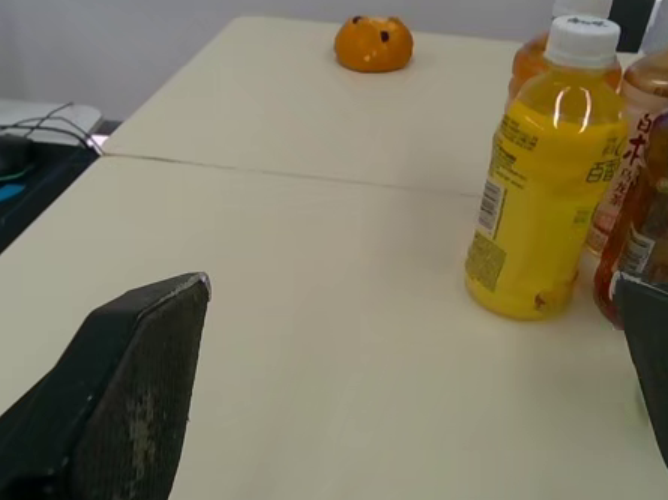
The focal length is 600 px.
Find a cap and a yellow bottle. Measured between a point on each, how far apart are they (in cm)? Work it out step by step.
Cap: pixel (581, 42), depth: about 25.9 cm
Yellow bottle: pixel (559, 140), depth: about 26.7 cm
Difference in the image plane: about 4.2 cm
Depth difference = 26.7 - 25.9 = 0.8 cm
Distance = sqrt(difference in the image plane^2 + depth difference^2) = sqrt(4.2^2 + 0.8^2) = 4.3 cm
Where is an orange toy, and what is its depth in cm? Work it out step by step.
Location: (368, 45)
Edge pixels: (335, 44), (412, 44)
Size in pixels = 412 - 335 = 77 px
Real size: about 8.1 cm
Distance from the camera = focal length * real size / size in pixels = 600 * 8.1 / 77 = 63.1 cm
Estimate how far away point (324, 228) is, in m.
0.389
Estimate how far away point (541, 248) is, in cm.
29.7
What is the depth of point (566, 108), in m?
0.266
